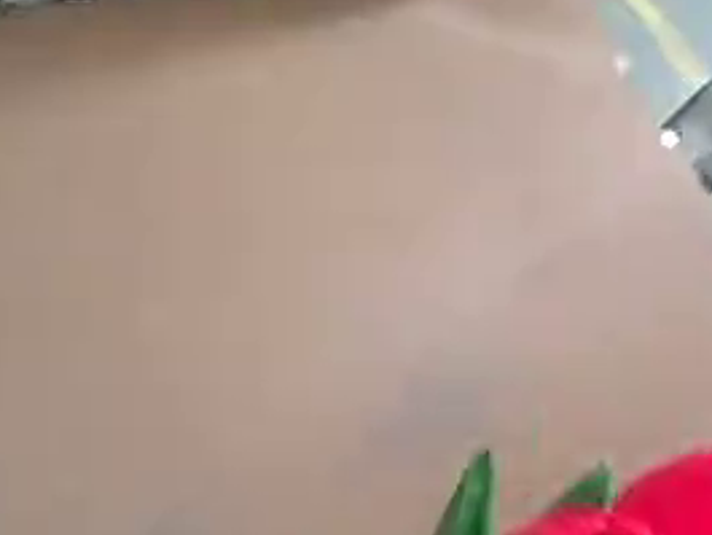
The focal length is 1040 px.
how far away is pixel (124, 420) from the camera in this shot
The camera is 53.6 cm from pixel (124, 420).
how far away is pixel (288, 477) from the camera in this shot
The camera is 56.8 cm from pixel (288, 477).
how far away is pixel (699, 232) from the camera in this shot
The camera is 95.3 cm from pixel (699, 232).
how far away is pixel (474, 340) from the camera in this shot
The camera is 70.5 cm from pixel (474, 340).
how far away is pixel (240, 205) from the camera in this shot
The camera is 65.3 cm from pixel (240, 205).
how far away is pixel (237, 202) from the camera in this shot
The camera is 65.5 cm from pixel (237, 202).
